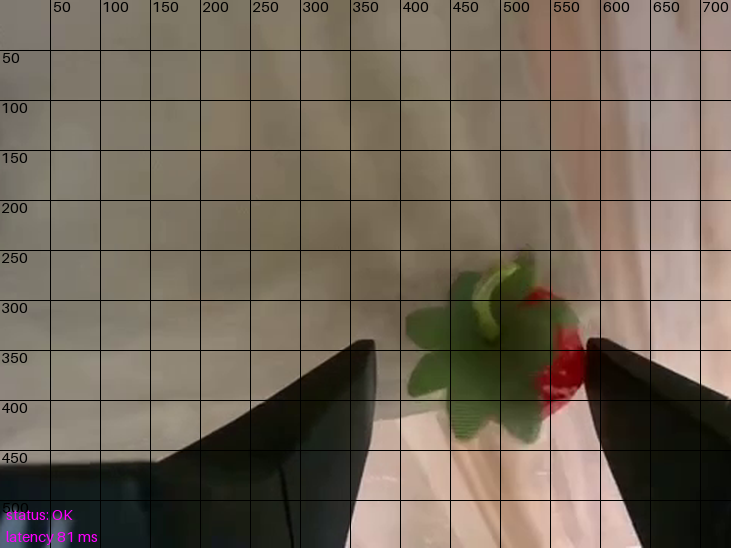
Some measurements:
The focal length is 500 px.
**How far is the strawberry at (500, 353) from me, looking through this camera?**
0.107 meters.

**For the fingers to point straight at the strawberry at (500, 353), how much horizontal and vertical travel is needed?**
Right 0.003 meters, up 0.002 meters.

